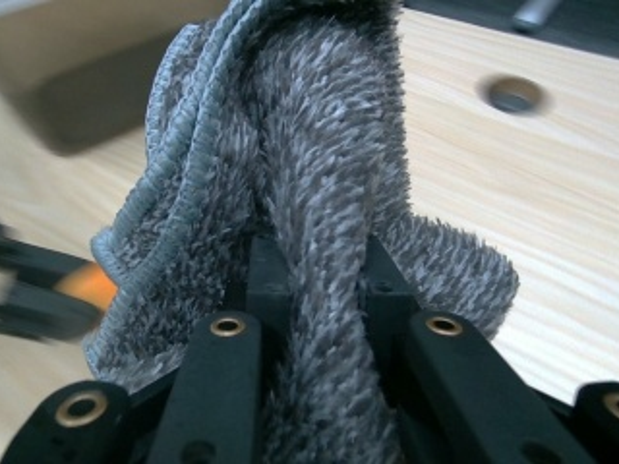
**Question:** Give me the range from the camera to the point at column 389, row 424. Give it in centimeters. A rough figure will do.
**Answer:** 8 cm or so.

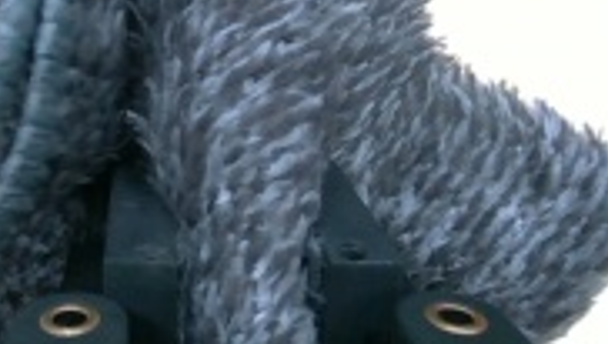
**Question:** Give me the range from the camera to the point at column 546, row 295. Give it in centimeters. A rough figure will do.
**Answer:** 11 cm or so.

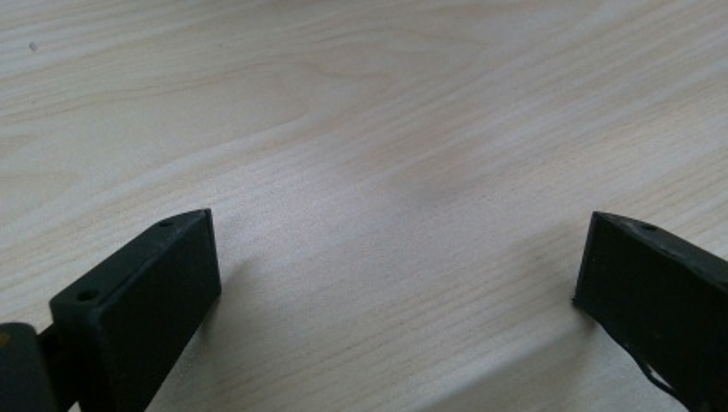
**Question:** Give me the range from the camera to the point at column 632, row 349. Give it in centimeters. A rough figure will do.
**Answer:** 7 cm or so.

